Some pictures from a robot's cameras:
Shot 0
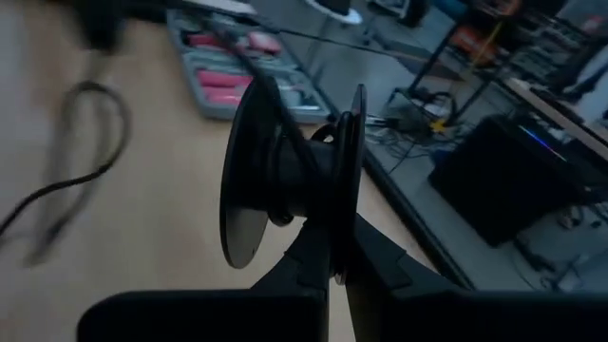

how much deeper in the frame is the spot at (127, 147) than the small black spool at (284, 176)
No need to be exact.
around 199 mm
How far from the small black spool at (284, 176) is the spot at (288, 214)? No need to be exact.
around 15 mm
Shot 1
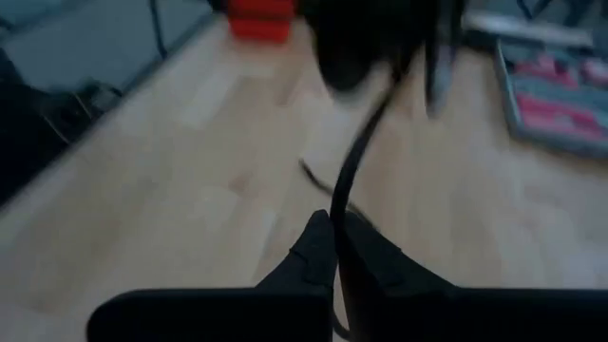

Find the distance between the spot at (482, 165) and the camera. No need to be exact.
around 369 mm
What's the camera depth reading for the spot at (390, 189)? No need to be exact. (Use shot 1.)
around 334 mm
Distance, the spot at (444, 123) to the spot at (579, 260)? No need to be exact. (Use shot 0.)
around 1393 mm
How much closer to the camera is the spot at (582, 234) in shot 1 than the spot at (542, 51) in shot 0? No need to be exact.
2521 mm
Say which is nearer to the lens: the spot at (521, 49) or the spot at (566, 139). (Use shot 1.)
the spot at (566, 139)
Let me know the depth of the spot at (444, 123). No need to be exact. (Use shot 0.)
around 2404 mm
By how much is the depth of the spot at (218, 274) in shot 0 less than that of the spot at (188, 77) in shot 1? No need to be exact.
184 mm
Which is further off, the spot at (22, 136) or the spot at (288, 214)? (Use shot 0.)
the spot at (22, 136)
